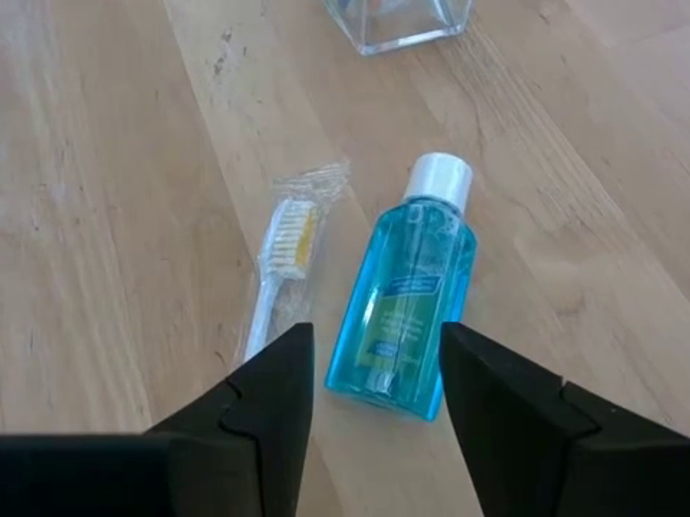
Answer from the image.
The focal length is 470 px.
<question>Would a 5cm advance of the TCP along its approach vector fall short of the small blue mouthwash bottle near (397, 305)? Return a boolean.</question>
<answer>False</answer>
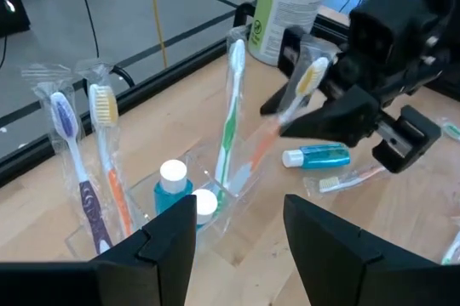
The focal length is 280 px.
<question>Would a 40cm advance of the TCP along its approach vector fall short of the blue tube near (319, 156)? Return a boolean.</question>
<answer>False</answer>
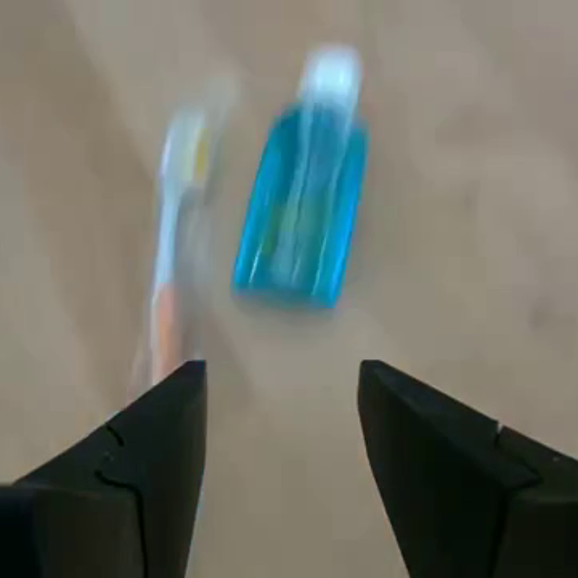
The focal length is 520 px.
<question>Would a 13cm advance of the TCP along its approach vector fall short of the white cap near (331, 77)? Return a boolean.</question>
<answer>False</answer>
